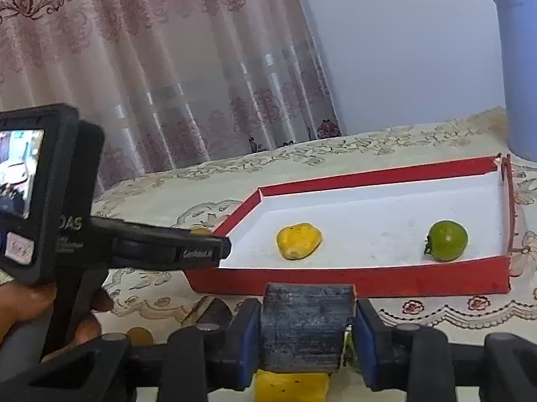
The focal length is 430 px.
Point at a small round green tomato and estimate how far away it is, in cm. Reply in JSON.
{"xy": [446, 241], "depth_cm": 34.9}
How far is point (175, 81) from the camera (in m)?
1.19
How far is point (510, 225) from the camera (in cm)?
34.1
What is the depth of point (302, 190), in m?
0.55
